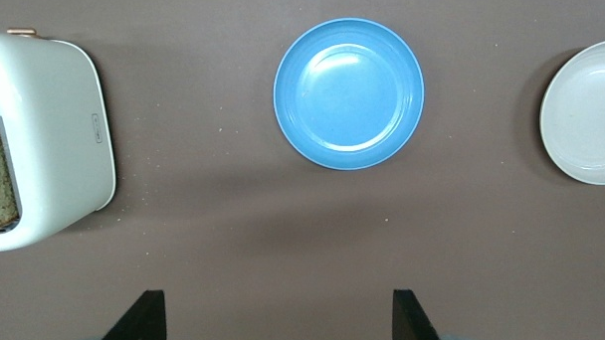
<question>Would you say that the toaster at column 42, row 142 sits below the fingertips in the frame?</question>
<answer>No.</answer>
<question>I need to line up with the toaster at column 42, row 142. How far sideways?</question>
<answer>25 centimeters left to line up with the toaster at column 42, row 142.</answer>
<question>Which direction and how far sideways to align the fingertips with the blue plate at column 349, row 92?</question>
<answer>About 7 centimeters right, I think.</answer>
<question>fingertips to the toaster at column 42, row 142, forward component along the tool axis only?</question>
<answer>The toaster at column 42, row 142: 23 centimeters.</answer>
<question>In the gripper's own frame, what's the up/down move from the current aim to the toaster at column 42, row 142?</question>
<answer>Nudge it 5 centimeters up.</answer>
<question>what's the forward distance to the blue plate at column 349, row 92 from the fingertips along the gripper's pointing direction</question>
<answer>I'd say 37 centimeters.</answer>
